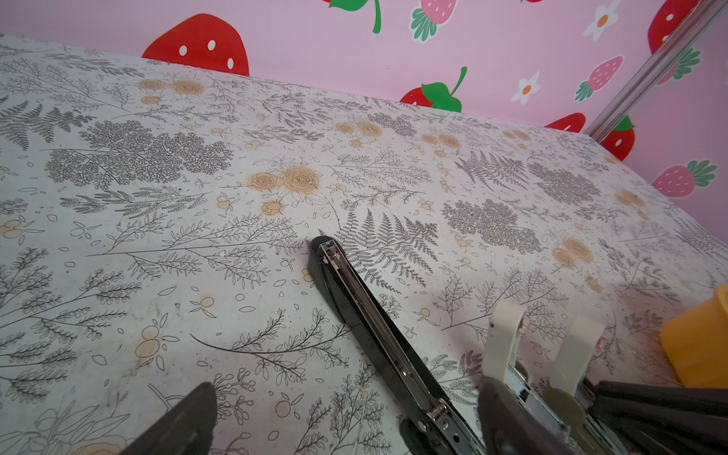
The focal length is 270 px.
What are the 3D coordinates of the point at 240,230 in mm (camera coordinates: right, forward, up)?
(-114, 240, -3)

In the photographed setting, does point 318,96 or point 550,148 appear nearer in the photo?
point 318,96

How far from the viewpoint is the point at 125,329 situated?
164 millimetres

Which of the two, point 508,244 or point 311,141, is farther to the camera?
point 311,141

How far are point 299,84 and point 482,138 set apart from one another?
0.351 metres

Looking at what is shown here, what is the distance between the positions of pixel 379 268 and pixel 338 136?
0.215m

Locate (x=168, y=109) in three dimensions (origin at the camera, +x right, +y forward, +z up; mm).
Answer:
(-242, 326, 136)

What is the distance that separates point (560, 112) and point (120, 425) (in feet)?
2.940

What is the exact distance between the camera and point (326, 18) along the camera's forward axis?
1.465 ft

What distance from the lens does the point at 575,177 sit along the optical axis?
1.713 ft

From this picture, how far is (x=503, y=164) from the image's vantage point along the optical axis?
47.7cm

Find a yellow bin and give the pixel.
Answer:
[707,336]

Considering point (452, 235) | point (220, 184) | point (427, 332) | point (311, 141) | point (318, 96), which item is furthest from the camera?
point (318, 96)

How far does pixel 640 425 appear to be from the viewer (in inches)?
6.93

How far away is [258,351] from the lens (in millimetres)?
179

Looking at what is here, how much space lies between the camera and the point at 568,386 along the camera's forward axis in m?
0.196

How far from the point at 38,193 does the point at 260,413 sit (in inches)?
9.90

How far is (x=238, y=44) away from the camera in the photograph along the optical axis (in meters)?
0.438

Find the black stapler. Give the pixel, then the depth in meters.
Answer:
[375,324], 0.186 meters
